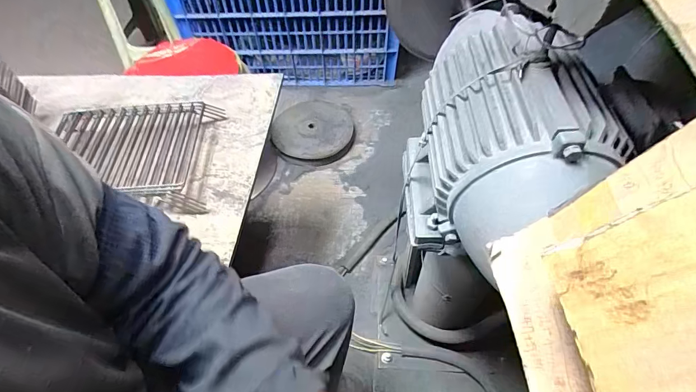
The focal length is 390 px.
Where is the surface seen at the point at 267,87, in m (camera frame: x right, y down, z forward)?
(-0.158, -0.210, 0.748)

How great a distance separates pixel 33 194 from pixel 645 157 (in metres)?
0.37

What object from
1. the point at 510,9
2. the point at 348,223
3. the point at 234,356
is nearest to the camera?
the point at 234,356

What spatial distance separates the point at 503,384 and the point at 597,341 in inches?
30.73

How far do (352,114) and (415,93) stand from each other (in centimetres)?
27.3

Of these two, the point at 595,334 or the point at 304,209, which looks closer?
the point at 595,334

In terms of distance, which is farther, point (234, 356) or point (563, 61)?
point (563, 61)

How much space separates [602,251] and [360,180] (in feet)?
3.51

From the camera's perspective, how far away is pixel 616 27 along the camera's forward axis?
0.55m

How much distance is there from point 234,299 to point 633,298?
0.994ft

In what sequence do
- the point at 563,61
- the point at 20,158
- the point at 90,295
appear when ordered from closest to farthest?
the point at 20,158 < the point at 90,295 < the point at 563,61

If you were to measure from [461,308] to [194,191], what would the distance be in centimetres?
62.8

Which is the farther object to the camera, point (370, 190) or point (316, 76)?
point (316, 76)

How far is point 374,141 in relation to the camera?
137.4 cm

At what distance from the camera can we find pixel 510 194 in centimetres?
38.9

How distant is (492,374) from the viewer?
87.0 cm

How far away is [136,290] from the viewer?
1.071ft

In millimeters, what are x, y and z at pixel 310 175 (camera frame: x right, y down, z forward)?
(-127, -67, 1281)

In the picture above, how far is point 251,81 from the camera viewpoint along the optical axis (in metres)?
0.76

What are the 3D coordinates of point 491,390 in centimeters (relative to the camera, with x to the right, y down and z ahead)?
(31.7, 43.1, 85.7)

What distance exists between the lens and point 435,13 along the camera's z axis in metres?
1.02

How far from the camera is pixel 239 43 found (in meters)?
1.49

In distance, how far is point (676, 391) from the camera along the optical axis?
16.1 cm
